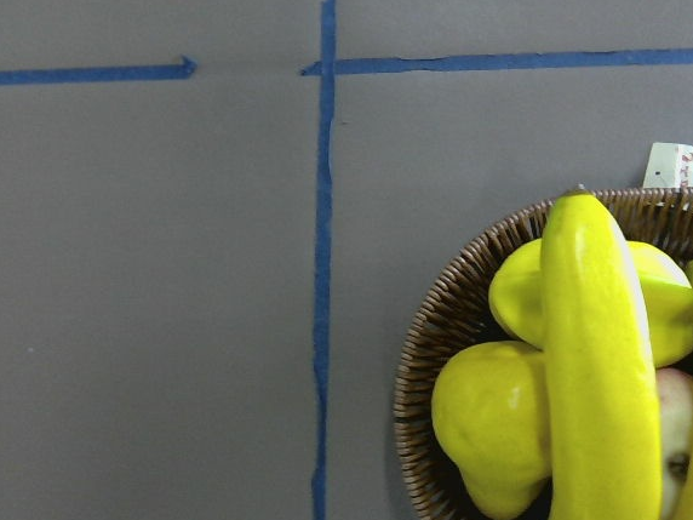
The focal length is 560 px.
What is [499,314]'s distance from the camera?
0.282 meters

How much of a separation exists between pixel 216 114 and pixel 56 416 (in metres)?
0.214

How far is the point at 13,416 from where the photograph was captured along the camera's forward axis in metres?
0.353

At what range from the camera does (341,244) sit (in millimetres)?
347

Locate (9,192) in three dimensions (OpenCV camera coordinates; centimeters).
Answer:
(-21.9, -4.4, 37.1)

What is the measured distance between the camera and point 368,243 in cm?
34.6

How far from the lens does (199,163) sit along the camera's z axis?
14.24 inches

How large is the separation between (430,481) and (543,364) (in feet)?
0.294

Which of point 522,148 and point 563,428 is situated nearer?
point 563,428

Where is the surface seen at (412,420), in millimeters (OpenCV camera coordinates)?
(35, 84, 294)

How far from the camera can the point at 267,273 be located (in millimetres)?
350

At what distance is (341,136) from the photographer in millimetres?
355

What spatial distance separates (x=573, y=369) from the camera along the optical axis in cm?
21.8

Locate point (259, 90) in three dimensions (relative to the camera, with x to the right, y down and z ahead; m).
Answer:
(-0.056, -0.109, 0.364)

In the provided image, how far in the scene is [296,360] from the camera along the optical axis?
342 millimetres

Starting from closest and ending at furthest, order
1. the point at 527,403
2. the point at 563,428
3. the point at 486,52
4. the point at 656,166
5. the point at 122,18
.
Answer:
1. the point at 563,428
2. the point at 527,403
3. the point at 656,166
4. the point at 486,52
5. the point at 122,18

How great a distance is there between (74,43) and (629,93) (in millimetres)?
361

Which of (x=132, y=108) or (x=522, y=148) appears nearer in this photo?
(x=522, y=148)

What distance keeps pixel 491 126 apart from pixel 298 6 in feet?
0.486

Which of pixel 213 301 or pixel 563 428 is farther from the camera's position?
pixel 213 301

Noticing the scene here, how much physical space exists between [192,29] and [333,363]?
0.236 metres

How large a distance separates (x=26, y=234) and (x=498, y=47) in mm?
325

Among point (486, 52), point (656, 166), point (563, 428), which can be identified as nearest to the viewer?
point (563, 428)
